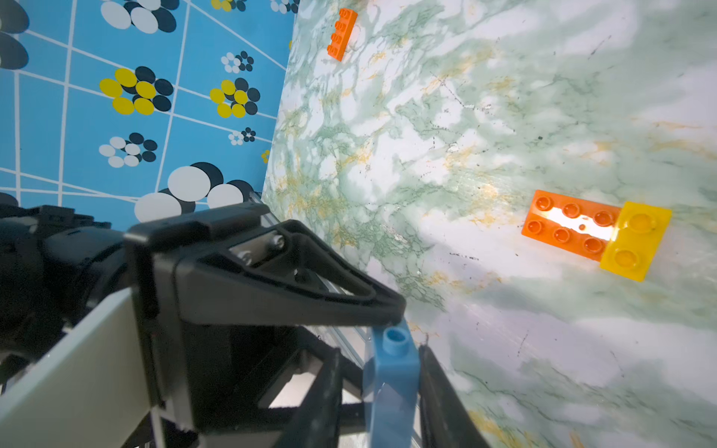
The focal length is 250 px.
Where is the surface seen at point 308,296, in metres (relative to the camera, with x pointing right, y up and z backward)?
(-0.025, -0.028, -0.096)

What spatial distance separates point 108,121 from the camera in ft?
1.50

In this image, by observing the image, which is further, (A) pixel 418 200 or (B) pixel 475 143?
(A) pixel 418 200

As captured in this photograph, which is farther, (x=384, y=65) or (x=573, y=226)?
(x=384, y=65)

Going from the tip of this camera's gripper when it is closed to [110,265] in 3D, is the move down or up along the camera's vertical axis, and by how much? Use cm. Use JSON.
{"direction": "up", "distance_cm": 2.9}

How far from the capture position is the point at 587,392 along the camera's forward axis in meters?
0.16

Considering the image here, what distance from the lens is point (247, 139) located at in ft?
1.97

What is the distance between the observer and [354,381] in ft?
0.40

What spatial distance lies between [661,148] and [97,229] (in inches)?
13.12

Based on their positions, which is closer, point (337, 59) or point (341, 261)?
point (341, 261)

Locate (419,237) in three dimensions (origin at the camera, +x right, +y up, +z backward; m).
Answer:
(0.048, -0.017, -0.253)

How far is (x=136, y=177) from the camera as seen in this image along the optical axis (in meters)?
0.51

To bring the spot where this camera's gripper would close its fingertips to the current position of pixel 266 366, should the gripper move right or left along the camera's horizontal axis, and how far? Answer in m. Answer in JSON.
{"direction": "left", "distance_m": 0.061}

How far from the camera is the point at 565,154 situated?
0.573ft

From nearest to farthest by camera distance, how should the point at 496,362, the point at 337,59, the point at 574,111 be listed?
the point at 574,111 → the point at 496,362 → the point at 337,59

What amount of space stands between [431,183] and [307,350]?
17.6cm

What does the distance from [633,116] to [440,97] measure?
14.5 centimetres

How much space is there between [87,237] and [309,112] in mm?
359

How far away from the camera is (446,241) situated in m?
0.23

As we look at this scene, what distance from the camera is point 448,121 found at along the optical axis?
241mm

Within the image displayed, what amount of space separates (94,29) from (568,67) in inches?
26.41

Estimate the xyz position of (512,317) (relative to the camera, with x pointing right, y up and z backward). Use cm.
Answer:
(10.5, -7.0, -18.9)

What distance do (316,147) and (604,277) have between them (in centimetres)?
38.0

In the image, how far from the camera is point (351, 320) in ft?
0.31

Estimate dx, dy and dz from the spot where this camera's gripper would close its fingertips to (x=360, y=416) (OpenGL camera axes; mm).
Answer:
(-10, -27, -11)

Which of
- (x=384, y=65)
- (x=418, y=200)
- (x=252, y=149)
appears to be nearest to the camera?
(x=418, y=200)

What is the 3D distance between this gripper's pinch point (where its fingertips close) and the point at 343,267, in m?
0.05
